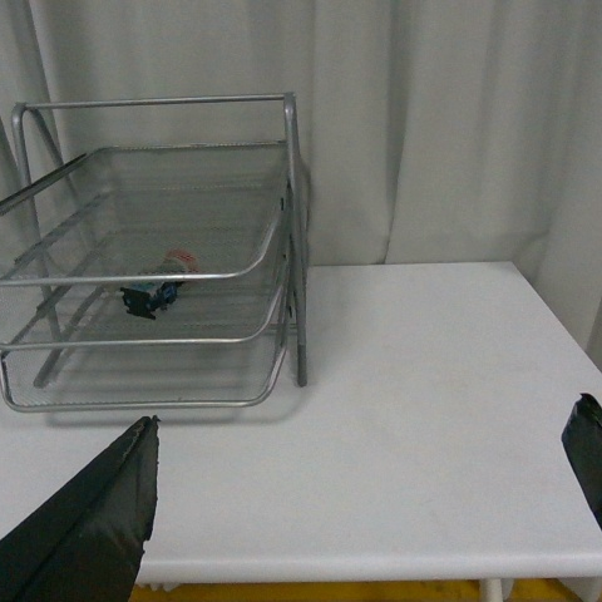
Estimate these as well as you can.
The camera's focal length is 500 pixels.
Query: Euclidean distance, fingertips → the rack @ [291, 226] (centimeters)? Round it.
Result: 40
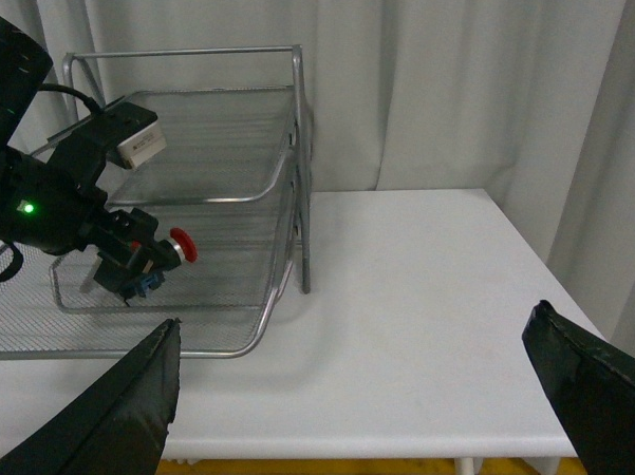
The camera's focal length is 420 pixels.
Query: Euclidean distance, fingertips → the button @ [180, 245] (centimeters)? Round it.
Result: 29
